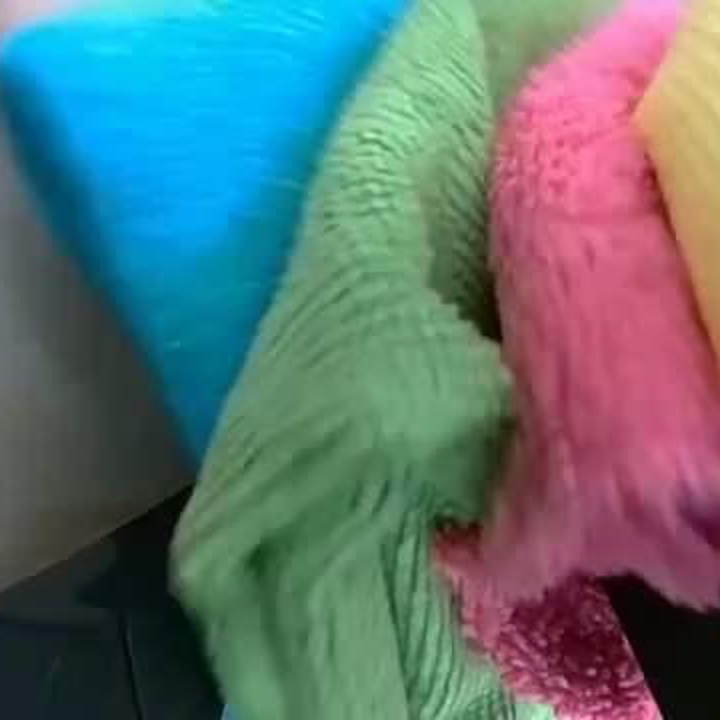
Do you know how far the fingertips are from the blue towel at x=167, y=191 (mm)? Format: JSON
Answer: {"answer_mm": 62}
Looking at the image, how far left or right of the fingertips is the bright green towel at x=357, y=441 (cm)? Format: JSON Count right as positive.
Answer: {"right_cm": -1.0}
